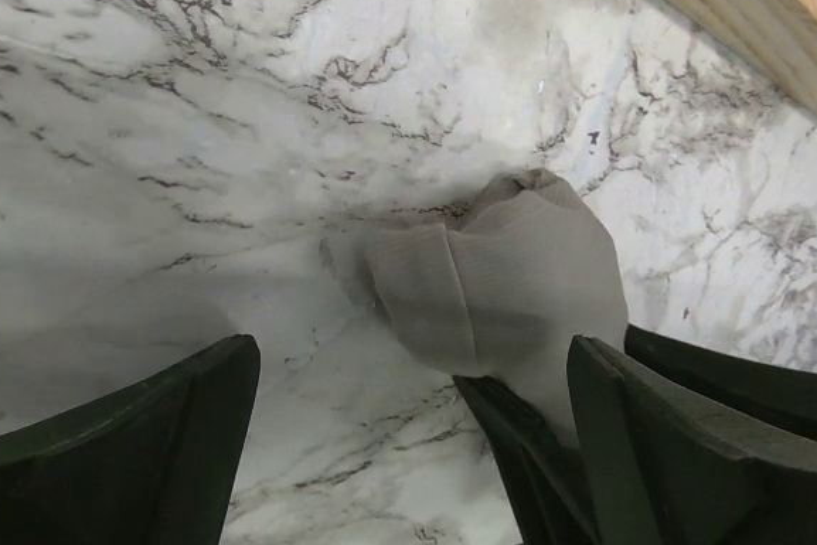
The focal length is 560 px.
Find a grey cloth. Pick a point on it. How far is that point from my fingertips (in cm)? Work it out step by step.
Where the fingertips would meet: pixel (411, 350), depth ≈ 14.9 cm
Grey cloth: pixel (490, 295), depth ≈ 16.2 cm
Forward = object depth − fingertip depth = 16.2 − 14.9 = 1.3 cm
Right of the fingertips ≈ 2.2 cm
Down from the fingertips ≈ -1.4 cm
Distance = √(forward² + right² + down²) = √(1.3² + 2.2² + (-1.4)²) = 2.9 cm
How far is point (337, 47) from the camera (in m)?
0.146
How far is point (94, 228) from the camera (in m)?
0.127
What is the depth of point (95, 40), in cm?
11.5
